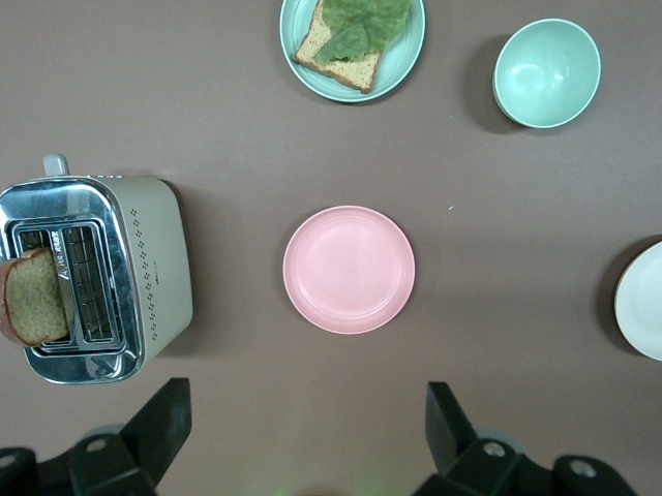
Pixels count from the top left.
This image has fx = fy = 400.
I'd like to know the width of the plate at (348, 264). about 7.8 in
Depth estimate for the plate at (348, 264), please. about 24.6 in
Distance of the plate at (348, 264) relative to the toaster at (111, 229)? about 12.9 in
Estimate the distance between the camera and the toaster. about 17.9 in
